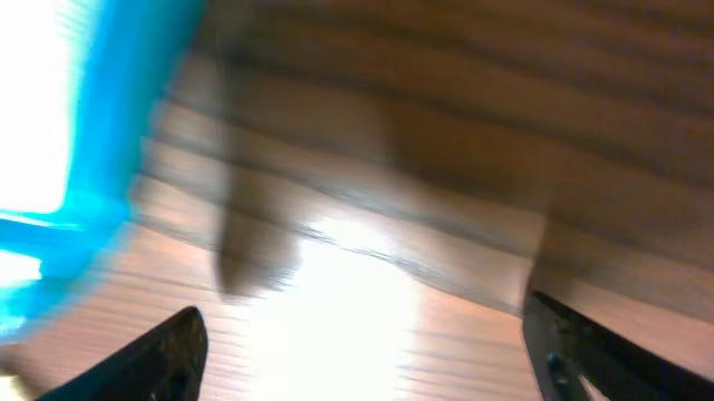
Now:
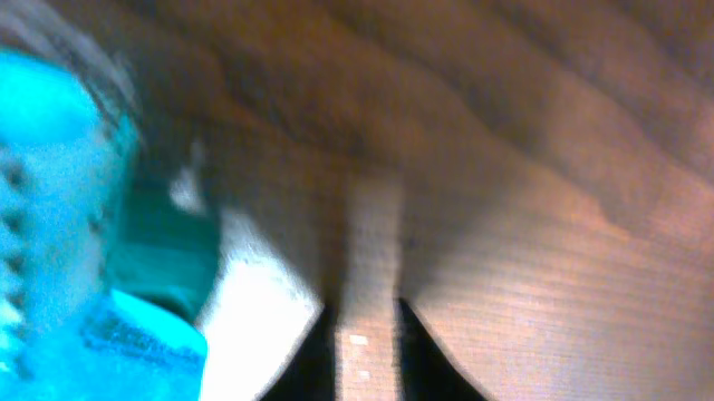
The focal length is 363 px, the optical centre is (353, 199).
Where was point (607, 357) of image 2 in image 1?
out of view
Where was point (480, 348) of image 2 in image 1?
out of view
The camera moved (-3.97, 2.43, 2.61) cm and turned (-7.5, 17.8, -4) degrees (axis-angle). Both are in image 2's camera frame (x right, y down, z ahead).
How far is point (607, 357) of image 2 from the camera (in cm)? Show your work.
In image 1: out of view, so can't triangulate
Depth by eye ~ 13.0 cm
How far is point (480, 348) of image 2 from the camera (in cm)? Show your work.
In image 1: out of view, so can't triangulate
Depth by eye ~ 11.4 cm
